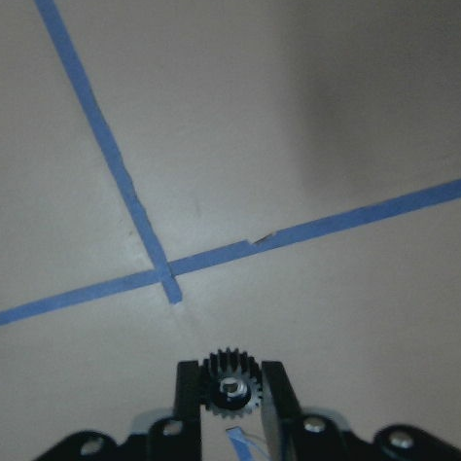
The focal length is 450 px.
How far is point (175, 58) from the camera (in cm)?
22.7
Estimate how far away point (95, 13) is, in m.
0.226
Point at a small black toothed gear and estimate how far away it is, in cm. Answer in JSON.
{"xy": [230, 373], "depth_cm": 14.7}
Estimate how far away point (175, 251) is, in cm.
26.6
